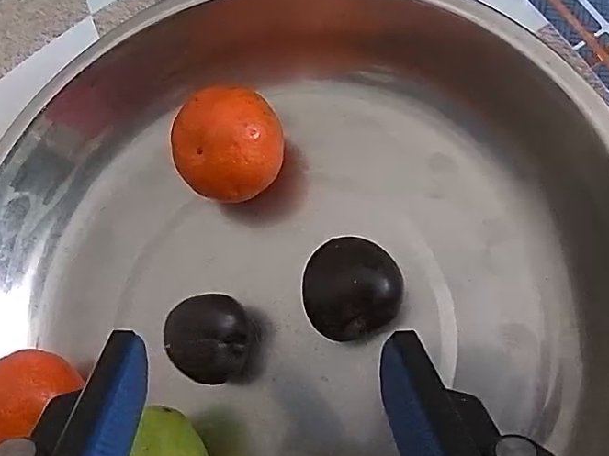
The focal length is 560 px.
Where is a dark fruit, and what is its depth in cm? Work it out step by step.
Position in the image: (351, 280)
Opposite edges: (352, 237), (352, 340)
Size in pixels = 340 - 237 = 103 px
Physical size ≈ 2.9 cm
Distance = focal length × physical size / size in pixels = 560 × 2.9 / 103 = 15.8 cm
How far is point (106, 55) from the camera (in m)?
0.190
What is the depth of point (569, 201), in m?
0.140
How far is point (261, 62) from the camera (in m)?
0.193
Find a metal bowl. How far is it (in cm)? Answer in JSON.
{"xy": [443, 139], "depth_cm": 17.0}
